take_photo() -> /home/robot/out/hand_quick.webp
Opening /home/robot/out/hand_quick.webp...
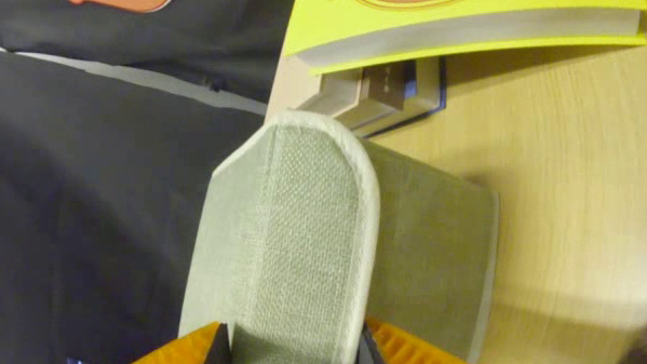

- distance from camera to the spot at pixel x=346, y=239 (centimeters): 13
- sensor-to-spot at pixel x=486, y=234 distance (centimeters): 21
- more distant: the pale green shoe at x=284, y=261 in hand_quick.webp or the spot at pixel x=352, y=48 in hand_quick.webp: spot at pixel x=352, y=48 in hand_quick.webp
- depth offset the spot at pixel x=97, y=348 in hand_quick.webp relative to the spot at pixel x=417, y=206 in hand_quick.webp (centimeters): 67
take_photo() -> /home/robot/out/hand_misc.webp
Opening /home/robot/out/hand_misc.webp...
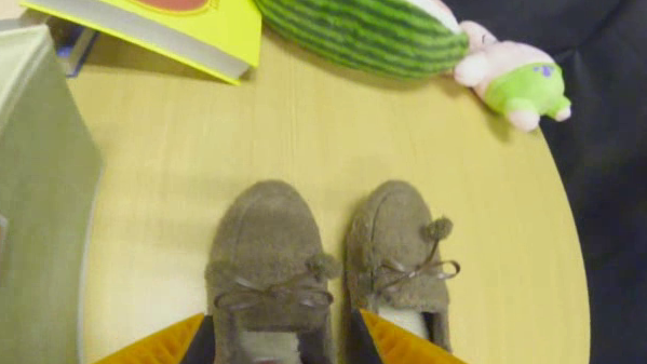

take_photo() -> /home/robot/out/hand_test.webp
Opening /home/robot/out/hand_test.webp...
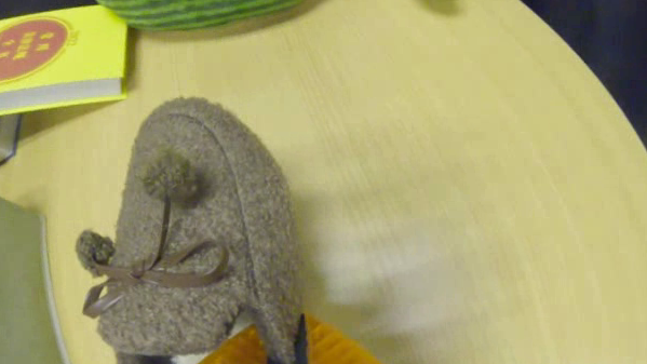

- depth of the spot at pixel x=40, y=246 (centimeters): 26
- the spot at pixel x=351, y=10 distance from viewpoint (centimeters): 36
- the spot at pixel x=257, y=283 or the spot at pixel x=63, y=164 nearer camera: spot at pixel x=257, y=283
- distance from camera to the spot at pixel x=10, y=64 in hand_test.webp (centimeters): 25
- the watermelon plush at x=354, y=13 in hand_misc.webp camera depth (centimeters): 34
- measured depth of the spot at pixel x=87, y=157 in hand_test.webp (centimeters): 30
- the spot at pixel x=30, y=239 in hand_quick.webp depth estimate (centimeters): 78
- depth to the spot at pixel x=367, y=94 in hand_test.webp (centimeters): 31
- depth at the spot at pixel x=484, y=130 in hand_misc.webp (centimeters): 48
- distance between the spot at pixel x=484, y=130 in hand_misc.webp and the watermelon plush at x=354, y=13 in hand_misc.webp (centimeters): 28
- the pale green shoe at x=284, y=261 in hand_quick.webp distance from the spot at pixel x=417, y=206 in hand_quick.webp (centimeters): 7
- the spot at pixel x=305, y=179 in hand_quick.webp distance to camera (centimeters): 13
